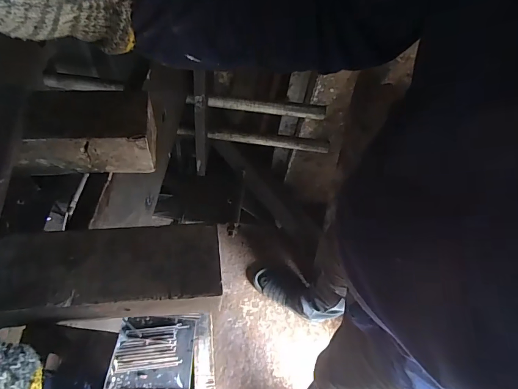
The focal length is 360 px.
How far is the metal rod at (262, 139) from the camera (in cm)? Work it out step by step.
Endpoints: (178, 129), (329, 147)
Actual size ≈ 31.8 cm
Size in the image = √((329 - 178)² + (147 - 129)²) = 152 px
Distance = focal length · actual size / size in the image = 360 · 31.8 / 152 = 75.3 cm
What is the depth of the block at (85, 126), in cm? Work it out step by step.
Endpoints: (22, 132), (156, 132)
Actual size ≈ 11.0 cm
Size in the image = 156 - 22 = 134 px
Distance = focal length · actual size / size in the image = 360 · 11.0 / 134 = 29.6 cm
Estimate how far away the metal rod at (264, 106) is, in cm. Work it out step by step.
Endpoints: (186, 99), (325, 113)
Actual size ≈ 25.9 cm
Size in the image = √((325 - 186)² + (113 - 99)²) = 140 px
Distance = focal length · actual size / size in the image = 360 · 25.9 / 140 = 66.6 cm
